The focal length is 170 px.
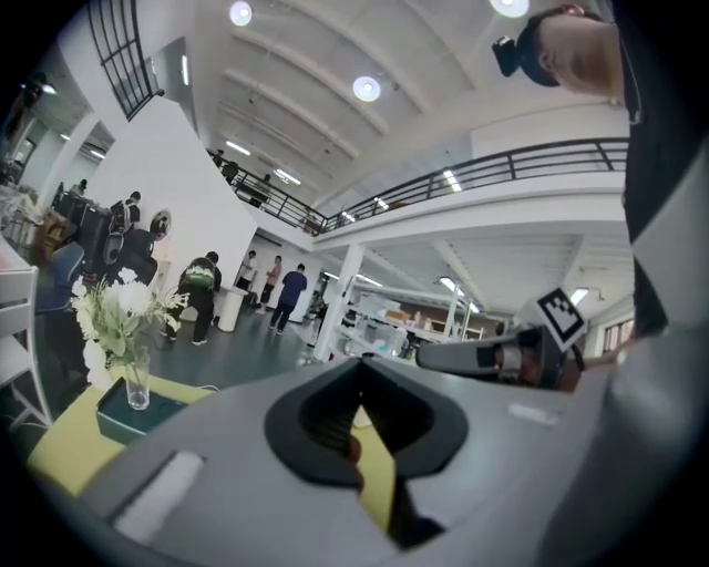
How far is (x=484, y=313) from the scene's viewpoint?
16.815ft

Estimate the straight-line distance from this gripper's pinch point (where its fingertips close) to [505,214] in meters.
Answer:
2.01

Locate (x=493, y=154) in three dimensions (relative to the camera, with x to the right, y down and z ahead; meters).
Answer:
(1.917, -1.700, 1.623)

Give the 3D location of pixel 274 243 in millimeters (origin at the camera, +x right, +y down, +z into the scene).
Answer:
(-2736, -1082, 5161)

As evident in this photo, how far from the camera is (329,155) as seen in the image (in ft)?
18.14

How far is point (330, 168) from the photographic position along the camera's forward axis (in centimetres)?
624.9

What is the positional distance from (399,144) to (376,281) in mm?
4531

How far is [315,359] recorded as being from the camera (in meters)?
2.83

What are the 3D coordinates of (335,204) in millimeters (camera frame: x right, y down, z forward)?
(-1035, -3448, 7653)

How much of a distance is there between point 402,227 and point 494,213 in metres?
1.26

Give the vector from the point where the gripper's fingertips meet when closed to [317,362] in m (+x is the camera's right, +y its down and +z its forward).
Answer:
(-0.697, 1.484, 2.587)

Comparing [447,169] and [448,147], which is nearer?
[447,169]

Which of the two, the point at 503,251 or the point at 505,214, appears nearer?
the point at 505,214

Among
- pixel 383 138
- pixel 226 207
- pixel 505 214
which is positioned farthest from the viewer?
pixel 383 138

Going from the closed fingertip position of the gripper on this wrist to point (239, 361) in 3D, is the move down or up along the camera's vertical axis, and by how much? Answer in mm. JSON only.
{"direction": "down", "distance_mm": 1062}

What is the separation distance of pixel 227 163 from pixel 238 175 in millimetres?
502

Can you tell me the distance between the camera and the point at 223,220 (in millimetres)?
2525

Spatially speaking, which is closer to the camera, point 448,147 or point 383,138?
point 448,147

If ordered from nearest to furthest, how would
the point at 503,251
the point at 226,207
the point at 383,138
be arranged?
1. the point at 503,251
2. the point at 226,207
3. the point at 383,138

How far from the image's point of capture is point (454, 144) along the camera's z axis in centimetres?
340.4

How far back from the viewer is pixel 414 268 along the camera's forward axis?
4352mm

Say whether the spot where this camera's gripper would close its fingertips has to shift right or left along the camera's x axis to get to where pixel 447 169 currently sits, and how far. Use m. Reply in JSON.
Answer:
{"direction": "right", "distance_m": 1.504}

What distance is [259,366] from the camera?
6.215 ft

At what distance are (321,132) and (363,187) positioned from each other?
8.964ft

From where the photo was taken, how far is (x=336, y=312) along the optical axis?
3.01 meters

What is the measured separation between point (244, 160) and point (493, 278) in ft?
31.94

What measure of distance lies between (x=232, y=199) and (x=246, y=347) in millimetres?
2657
